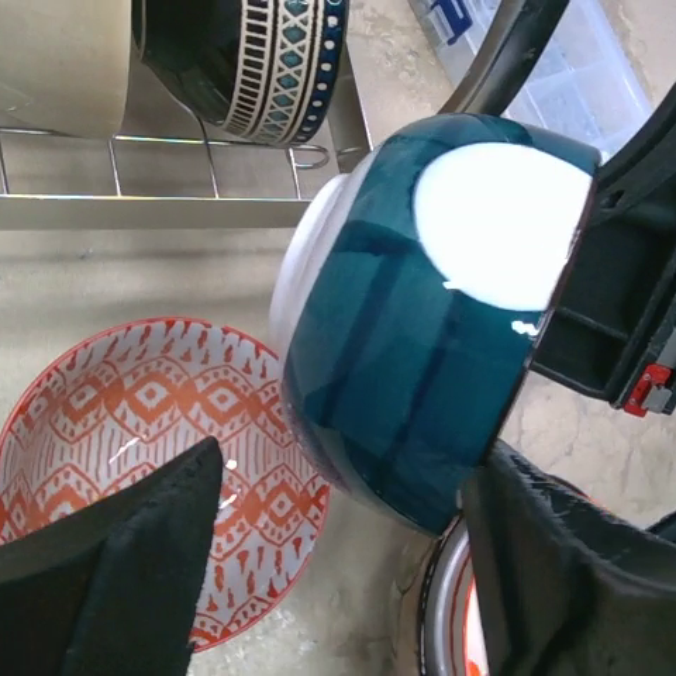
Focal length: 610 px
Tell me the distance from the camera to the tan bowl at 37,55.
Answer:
17 cm
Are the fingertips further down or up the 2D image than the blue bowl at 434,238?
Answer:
Down
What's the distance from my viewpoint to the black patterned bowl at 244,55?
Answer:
20 cm
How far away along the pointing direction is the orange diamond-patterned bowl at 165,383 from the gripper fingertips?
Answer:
8 cm
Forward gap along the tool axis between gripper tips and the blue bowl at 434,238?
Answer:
2 cm
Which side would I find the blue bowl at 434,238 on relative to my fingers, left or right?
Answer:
Right
